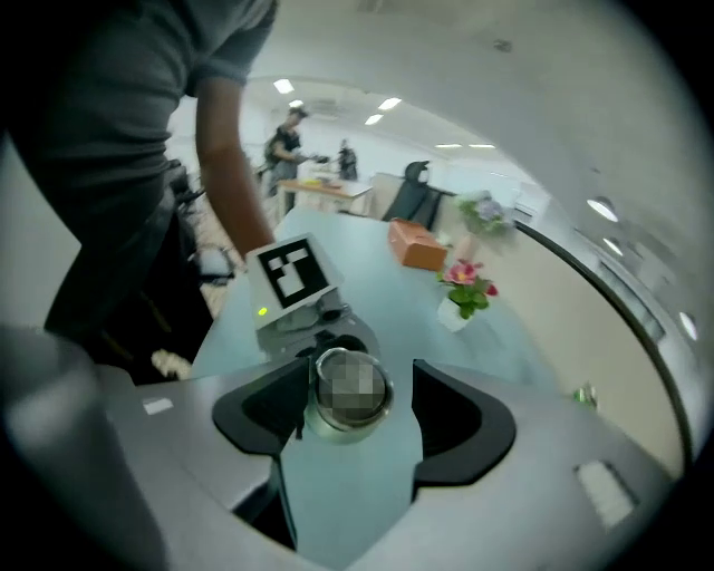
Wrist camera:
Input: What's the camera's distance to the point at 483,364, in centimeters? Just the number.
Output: 27.7
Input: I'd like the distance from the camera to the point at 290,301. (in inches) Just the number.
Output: 5.4
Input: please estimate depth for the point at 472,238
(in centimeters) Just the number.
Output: 62.5
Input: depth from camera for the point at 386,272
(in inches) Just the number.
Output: 18.3
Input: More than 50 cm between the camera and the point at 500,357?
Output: No
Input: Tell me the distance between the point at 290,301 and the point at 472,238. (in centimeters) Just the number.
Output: 75.3
